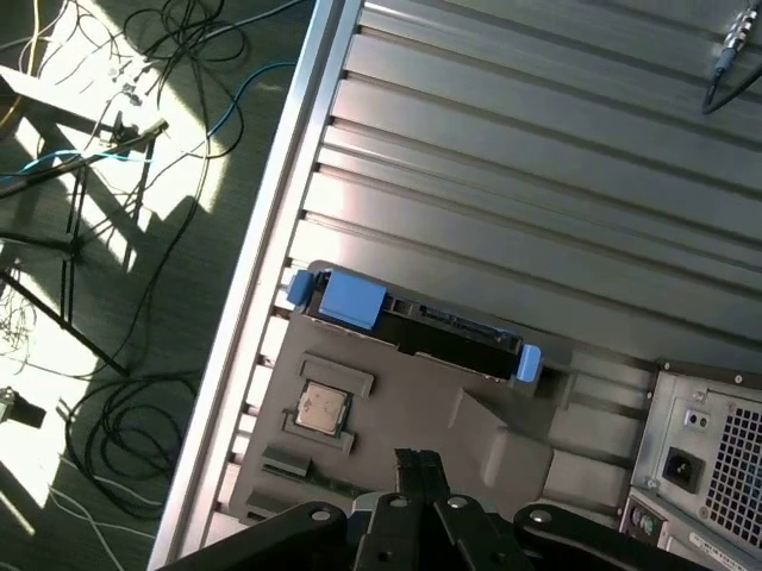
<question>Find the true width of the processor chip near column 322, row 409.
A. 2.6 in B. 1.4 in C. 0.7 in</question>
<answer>B</answer>
